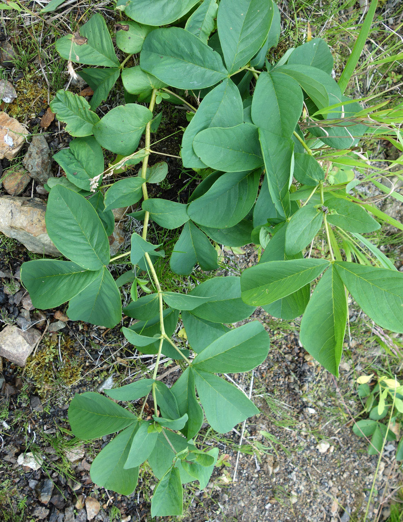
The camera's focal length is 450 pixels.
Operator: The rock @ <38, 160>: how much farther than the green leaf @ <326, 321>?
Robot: 0.10 m.
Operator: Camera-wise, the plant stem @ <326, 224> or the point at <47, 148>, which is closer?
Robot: The plant stem @ <326, 224>.
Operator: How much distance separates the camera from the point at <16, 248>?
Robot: 0.40 m.
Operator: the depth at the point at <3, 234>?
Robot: 0.40 m.
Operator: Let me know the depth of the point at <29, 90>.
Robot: 0.39 m.
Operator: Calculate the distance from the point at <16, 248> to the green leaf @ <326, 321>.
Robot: 0.27 m.
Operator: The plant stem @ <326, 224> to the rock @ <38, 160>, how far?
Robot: 0.25 m.
